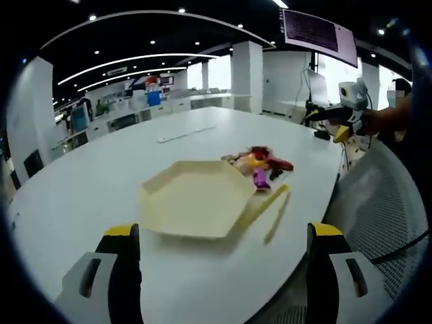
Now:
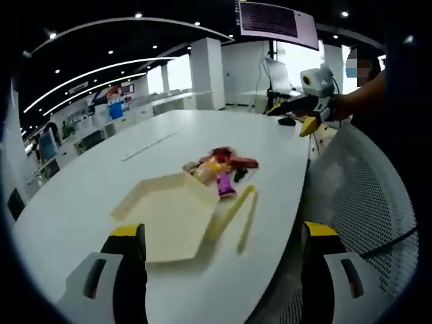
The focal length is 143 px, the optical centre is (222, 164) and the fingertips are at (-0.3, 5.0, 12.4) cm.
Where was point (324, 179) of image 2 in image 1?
[351, 191]
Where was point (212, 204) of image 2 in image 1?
[248, 194]
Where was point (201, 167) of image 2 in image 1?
[240, 160]
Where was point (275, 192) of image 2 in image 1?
[306, 194]
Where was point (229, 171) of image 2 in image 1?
[266, 168]
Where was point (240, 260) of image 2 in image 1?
[266, 249]
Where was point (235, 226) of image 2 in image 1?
[266, 218]
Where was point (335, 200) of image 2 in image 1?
[359, 210]
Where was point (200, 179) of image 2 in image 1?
[239, 170]
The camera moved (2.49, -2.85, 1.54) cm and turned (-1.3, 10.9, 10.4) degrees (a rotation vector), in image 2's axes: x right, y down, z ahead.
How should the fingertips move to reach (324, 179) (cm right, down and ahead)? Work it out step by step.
In image 1: (351, 191)
Lens distortion: too large to triangulate
Estimated depth ~ 25.0 cm
Right of the camera ~ 22.0 cm
Down from the camera ~ 3.3 cm
Offset = (right, down, depth) - fingertips = (22.0, 3.3, 25.0) - (-0.3, 5.0, 12.4) = (22.3, -1.7, 12.6) cm
Would closing now pinch that exact spot? no
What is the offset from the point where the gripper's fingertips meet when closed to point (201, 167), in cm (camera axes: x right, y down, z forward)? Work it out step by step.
In image 1: (240, 160)
Lens distortion: small
With the camera's turn undone = (240, 160) rotated by (1.3, -10.9, -10.4) degrees = (212, 156)
Disparity in x = 212 - 201 = 11 px
Pixels from centre = 212 - 222 = -10 px
Depth = (focal length * move right - pixels from centre * move ahead) / disparity = (143 * 2.49 - (-10) * 1.54) / 11 = (356.07 - (-15.4)) / 11 = 371.47 / 11 = 33.8 cm
Right of the camera = (x - centre x) * depth / focal length = (201 - 222) * 33.8 / 143 = -5.0 cm
Down from the camera = (y - centre y) * depth / focal length = (167 - 164) * 33.8 / 143 = 0.7 cm
Offset = (right, down, depth) - fingertips = (-5.0, 0.7, 33.8) - (-0.3, 5.0, 12.4) = (-4.7, -4.3, 21.4) cm
Would closing now pinch that exact spot? no
